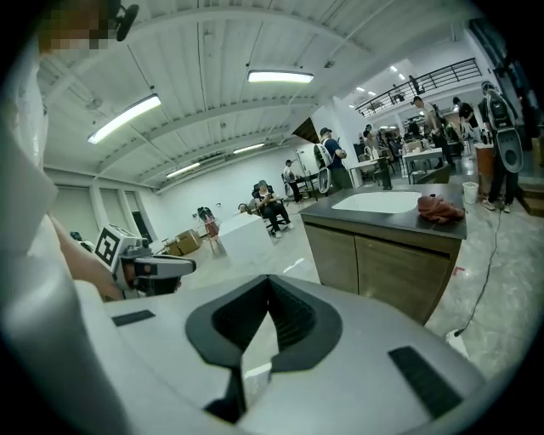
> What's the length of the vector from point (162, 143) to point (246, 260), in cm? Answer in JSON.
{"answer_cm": 316}
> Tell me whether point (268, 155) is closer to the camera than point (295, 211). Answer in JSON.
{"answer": false}
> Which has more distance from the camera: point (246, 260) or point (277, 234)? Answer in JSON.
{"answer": "point (277, 234)"}
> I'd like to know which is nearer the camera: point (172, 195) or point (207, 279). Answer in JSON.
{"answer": "point (207, 279)"}
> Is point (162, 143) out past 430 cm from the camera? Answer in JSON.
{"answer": false}
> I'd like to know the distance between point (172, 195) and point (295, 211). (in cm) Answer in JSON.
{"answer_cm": 422}
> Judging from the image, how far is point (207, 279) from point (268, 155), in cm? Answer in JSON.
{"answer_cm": 431}
